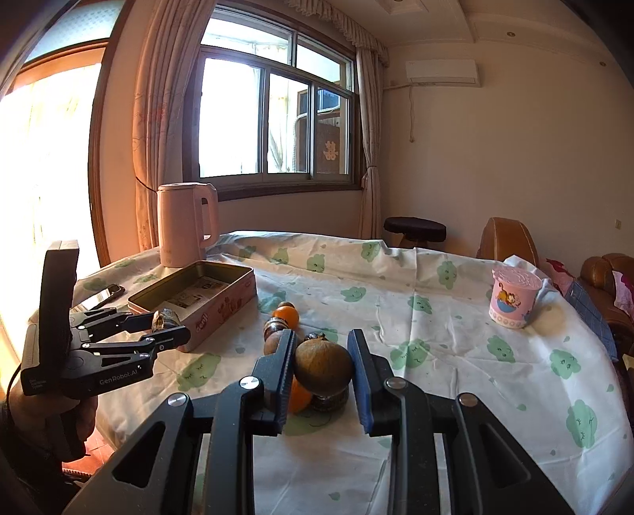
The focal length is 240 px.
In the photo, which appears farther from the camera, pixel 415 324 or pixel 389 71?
pixel 389 71

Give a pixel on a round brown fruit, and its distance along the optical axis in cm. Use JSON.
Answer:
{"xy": [323, 367], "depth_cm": 9.1}

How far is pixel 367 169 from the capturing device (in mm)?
2308

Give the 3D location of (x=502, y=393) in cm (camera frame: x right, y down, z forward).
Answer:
(21.5, 14.2, 20.0)

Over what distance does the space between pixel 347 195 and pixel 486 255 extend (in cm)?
142.6

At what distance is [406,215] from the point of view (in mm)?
2507

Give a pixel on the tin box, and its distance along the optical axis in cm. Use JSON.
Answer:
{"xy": [222, 305], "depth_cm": 34.8}

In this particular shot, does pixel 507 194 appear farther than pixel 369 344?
Yes

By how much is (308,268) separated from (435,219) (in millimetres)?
2230

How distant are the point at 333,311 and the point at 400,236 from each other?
7.433 feet

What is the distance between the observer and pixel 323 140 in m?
2.010

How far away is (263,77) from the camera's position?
1.297m

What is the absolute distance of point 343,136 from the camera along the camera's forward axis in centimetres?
219.5

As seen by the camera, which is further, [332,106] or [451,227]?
[451,227]

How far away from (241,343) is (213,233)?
37.7 centimetres

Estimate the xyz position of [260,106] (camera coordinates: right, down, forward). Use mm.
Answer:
(-418, -1183, 1397)

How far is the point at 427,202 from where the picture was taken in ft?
7.601

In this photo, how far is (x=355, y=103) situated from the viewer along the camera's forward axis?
2051 millimetres

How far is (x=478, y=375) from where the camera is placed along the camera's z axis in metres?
0.236
